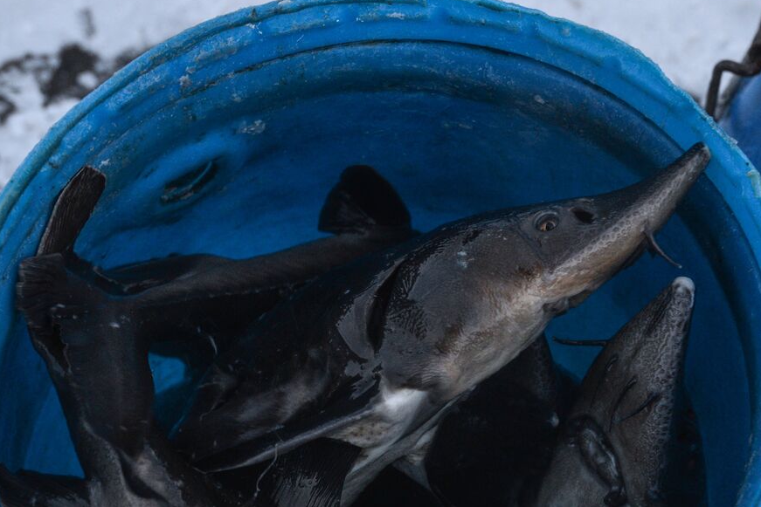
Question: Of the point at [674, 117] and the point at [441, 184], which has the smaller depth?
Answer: The point at [674, 117] is nearer.

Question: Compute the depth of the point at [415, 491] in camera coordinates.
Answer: Its depth is about 683 mm.

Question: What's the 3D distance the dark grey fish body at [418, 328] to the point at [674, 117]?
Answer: I'd say 140 mm.

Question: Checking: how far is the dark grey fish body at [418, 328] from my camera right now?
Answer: About 613 mm.

